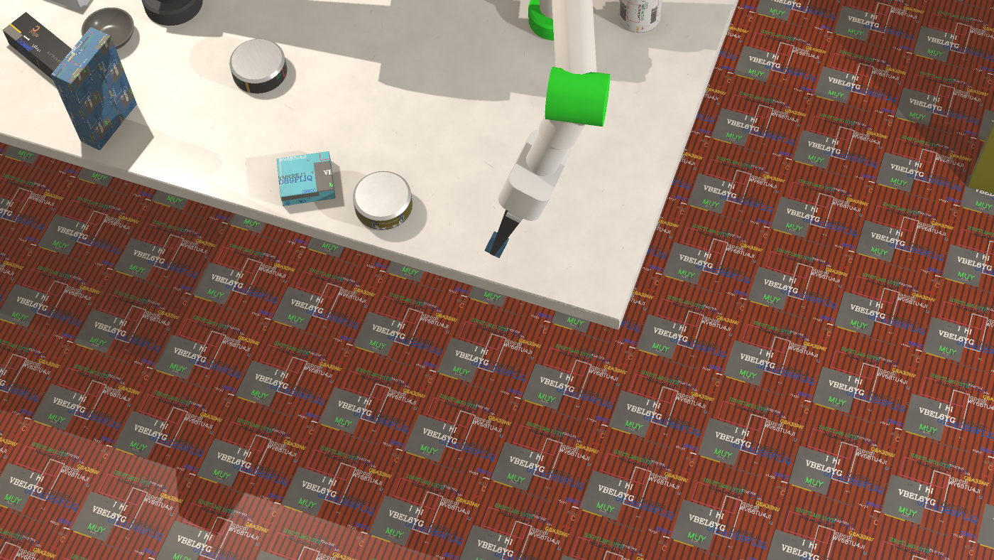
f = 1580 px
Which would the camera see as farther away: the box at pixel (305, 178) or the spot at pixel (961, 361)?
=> the spot at pixel (961, 361)
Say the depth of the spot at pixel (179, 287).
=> 2.97 meters
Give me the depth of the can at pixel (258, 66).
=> 2.41 meters
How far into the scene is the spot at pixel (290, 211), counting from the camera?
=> 2.32 meters
